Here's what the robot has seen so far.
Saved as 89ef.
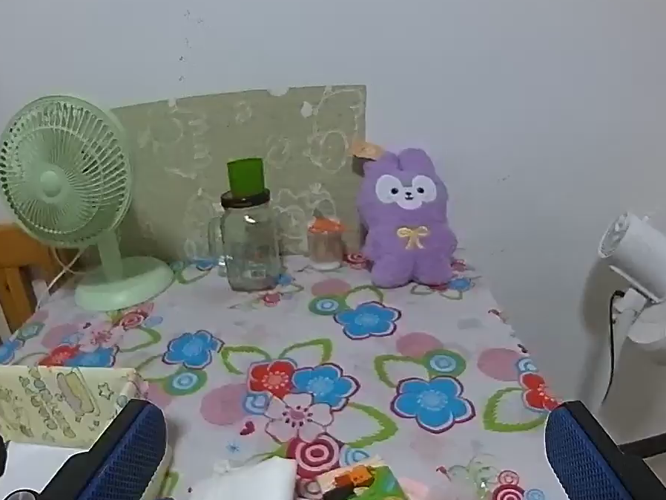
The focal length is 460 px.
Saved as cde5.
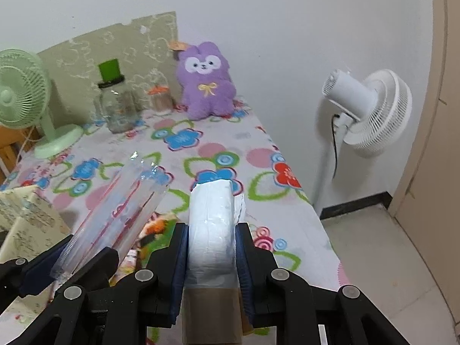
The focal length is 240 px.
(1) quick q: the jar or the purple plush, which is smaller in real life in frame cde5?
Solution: The jar.
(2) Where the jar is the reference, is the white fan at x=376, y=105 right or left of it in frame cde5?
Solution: Right.
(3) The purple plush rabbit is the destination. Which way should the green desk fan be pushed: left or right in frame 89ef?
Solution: Right.
